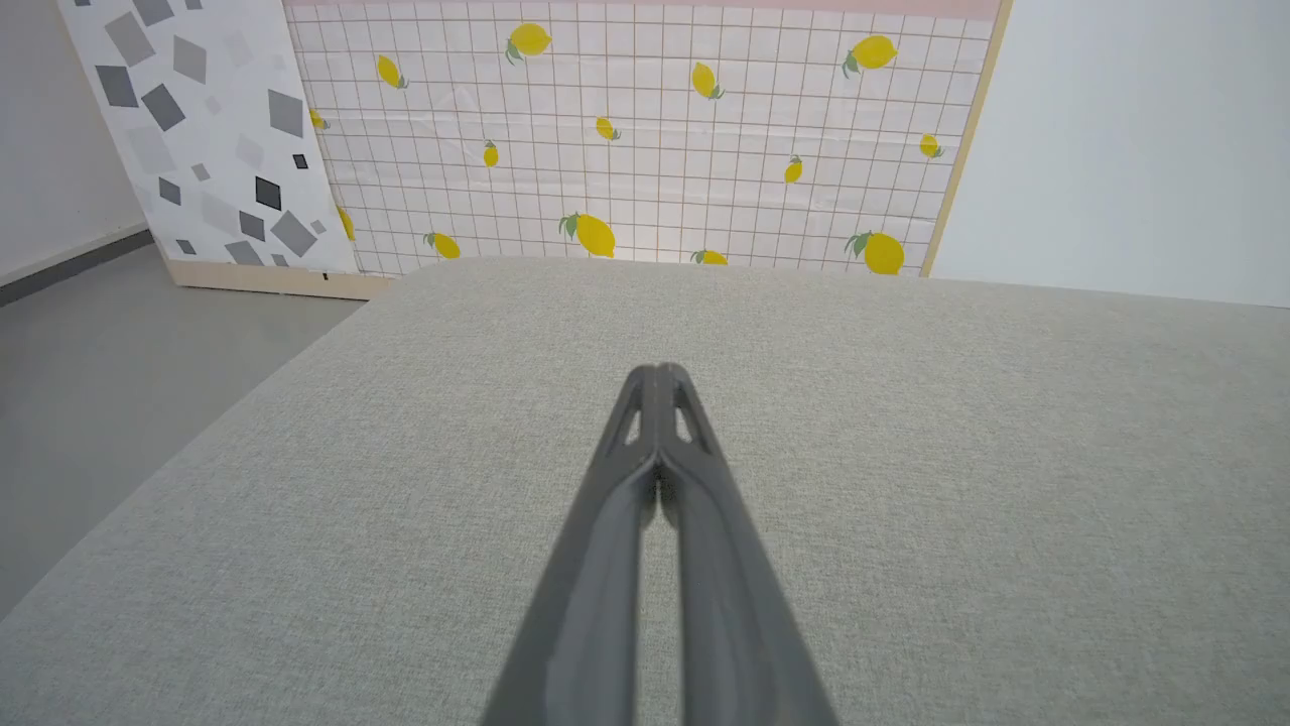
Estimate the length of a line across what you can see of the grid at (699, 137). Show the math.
Physical size ≈ 125.4 cm
Endpoints: (320, 138), (961, 137)
Size in pixels = √((961 - 320)² + (138 - 137)²) = 641 px
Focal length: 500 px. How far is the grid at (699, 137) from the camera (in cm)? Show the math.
Depth = focal length × physical size / size in pixels = 500 × 125.4 / 641 = 97.8 cm
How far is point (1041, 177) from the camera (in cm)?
100.9
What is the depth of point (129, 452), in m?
0.817
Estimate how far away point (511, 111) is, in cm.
94.4
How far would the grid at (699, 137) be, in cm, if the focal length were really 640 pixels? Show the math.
Depth = focal length × physical size / size in pixels = 640 × 125.4 / 641 = 125.2 cm
